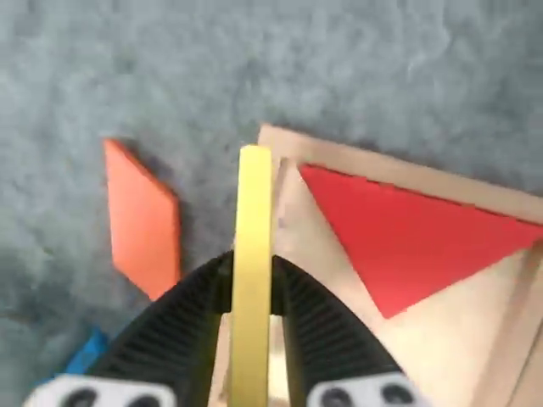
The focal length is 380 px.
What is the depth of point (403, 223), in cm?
14.1
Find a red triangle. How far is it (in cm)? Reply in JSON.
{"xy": [399, 238], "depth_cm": 14.2}
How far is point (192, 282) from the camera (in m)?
0.109
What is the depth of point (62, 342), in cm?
17.1
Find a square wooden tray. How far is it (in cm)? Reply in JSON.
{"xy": [293, 147], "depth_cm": 14.0}
